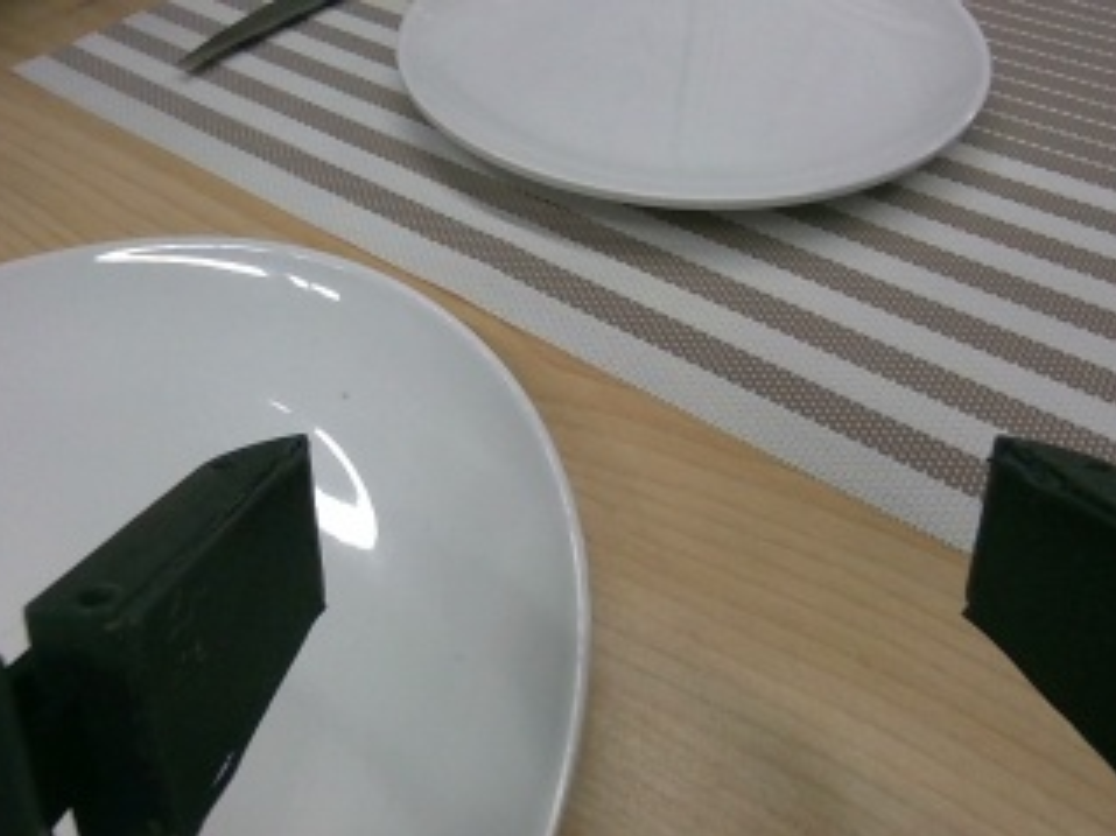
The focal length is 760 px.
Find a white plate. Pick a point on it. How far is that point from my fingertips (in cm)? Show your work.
Where the fingertips would meet: at (638, 476), depth ~ 11.2 cm
White plate: at (666, 103), depth ~ 26.1 cm
Ahead = object depth - fingertip depth = 26.1 - 11.2 = 14.9 cm
Right of the fingertips ~ 2.2 cm
Down from the fingertips ~ -11.8 cm
Distance = sqrt(ahead**2 + right**2 + down**2) = sqrt(14.9**2 + 2.2**2 + (-11.8)**2) = 19.1 cm
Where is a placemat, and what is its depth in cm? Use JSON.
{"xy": [1058, 292], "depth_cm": 20.7}
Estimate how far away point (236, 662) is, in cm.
7.2
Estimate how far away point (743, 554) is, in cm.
16.1
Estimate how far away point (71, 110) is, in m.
0.273
